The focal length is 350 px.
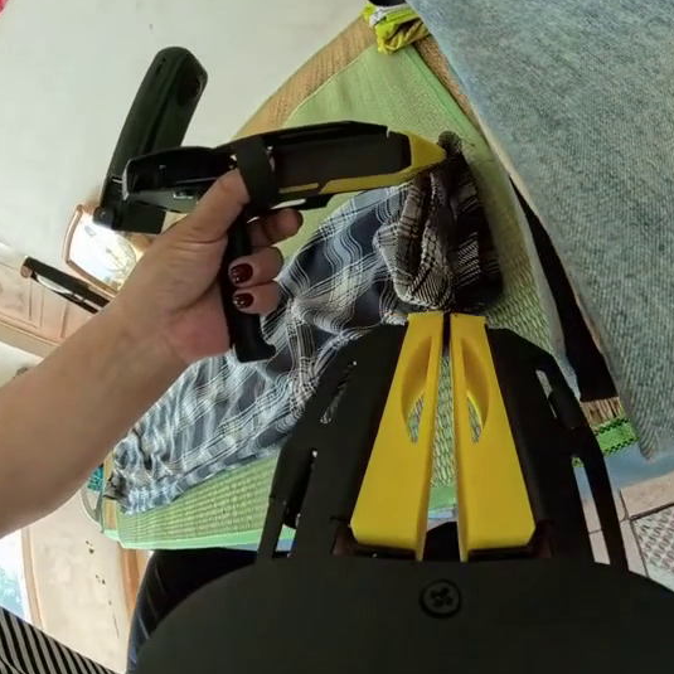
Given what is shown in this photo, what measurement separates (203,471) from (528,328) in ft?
1.233

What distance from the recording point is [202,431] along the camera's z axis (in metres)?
0.444

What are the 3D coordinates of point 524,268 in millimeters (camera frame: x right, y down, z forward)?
(109, -41, 185)

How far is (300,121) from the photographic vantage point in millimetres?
563

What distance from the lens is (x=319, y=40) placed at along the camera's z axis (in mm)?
704

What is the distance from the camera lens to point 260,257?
18.6 centimetres

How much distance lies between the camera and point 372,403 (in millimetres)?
85

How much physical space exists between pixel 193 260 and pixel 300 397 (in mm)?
144

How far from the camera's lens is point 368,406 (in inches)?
3.31

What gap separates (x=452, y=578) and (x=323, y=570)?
0.021 m

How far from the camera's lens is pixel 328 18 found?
650 mm

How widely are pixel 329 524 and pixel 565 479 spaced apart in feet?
0.158

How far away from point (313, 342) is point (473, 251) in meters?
0.146

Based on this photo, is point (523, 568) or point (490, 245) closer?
point (523, 568)

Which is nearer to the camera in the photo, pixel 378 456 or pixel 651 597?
pixel 651 597

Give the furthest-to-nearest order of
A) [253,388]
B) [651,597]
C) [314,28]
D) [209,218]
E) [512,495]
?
[314,28] > [253,388] > [209,218] > [512,495] > [651,597]

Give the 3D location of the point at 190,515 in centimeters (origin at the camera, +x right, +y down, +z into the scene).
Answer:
(-20.2, 22.5, 42.2)

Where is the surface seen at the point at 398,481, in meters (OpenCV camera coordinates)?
(0.011, 0.029, 0.068)

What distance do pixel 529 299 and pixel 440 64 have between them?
340mm

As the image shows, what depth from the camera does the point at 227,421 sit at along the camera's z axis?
0.387 metres

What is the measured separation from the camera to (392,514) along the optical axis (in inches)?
2.47

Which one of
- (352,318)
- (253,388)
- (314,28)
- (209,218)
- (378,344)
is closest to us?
(378,344)

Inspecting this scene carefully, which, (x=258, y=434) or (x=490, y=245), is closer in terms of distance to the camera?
(x=490, y=245)
